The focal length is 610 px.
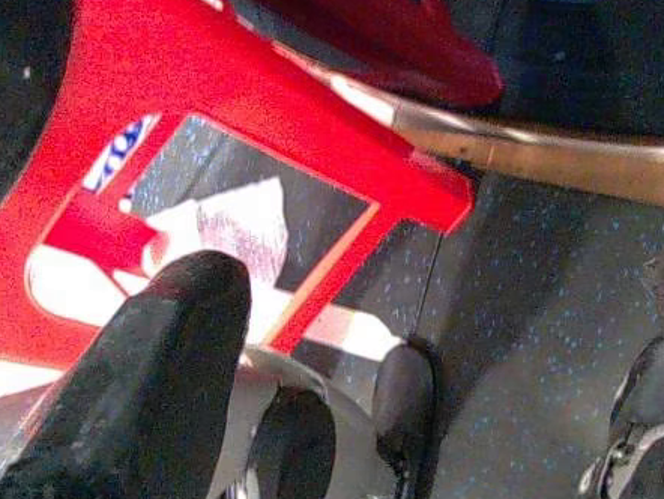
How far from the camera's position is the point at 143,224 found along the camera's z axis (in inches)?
35.01

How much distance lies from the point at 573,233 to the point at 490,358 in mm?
155

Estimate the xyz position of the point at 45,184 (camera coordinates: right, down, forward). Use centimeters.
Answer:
(-16.8, -3.9, 36.2)

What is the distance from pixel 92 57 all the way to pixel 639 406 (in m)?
0.51

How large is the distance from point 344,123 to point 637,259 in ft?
1.06

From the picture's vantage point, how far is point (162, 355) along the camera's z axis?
0.07 m

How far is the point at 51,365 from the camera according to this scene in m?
0.44

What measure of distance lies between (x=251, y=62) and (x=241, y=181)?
0.45 meters

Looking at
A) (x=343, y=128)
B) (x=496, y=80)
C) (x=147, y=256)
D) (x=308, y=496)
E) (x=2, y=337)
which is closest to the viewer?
(x=308, y=496)

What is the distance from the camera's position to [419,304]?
2.244ft

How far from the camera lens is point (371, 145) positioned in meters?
0.52

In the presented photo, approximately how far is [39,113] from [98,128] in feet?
0.22

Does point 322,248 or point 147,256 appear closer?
point 322,248

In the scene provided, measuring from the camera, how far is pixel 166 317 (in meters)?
0.07

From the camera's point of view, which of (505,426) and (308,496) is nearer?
(308,496)

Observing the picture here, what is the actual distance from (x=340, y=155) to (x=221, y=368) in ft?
1.41

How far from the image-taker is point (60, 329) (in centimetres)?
43.2

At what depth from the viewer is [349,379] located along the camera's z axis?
2.373 feet

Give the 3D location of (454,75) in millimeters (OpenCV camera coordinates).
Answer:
(118, -167, 577)

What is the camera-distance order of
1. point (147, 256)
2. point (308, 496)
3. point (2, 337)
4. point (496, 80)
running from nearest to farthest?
point (308, 496), point (2, 337), point (496, 80), point (147, 256)

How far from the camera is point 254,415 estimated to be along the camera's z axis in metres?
0.32

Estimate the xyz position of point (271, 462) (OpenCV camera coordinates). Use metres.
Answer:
(-0.031, 0.109, 0.314)

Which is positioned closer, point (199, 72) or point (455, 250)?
point (199, 72)
